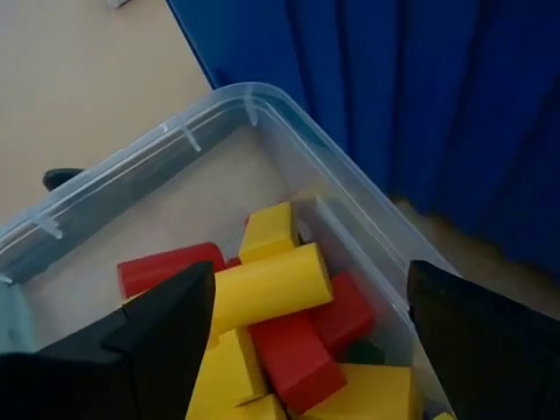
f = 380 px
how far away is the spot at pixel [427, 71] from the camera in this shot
0.158 m, roughly.

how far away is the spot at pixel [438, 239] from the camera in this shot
0.272 m, roughly.

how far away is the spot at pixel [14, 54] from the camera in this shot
0.600 m, roughly.

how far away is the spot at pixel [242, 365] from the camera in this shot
0.164 m, roughly.

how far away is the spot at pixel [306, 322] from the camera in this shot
0.184 m, roughly.

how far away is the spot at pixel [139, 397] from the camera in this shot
0.061 m, roughly.

